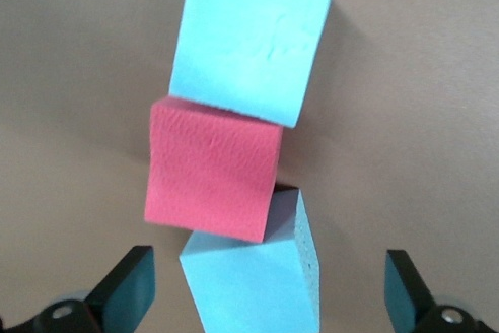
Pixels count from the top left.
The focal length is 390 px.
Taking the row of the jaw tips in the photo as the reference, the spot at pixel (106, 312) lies below it.
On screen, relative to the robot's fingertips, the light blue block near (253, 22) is higher.
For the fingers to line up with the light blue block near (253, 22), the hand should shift 0.007 m left.
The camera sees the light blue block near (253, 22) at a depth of 0.165 m.
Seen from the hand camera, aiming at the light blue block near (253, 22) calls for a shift up.
